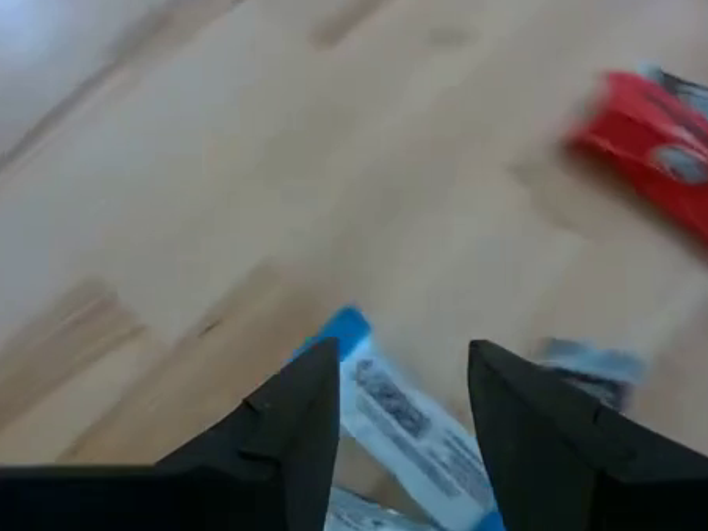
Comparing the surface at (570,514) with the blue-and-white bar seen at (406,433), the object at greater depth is the blue-and-white bar seen at (406,433).
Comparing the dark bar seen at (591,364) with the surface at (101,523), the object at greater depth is the dark bar seen at (591,364).
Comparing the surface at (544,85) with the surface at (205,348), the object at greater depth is the surface at (544,85).
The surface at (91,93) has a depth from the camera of 20.5 centimeters.
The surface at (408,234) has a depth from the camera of 19.7 centimeters.
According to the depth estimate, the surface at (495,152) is 20.6 centimeters from the camera.
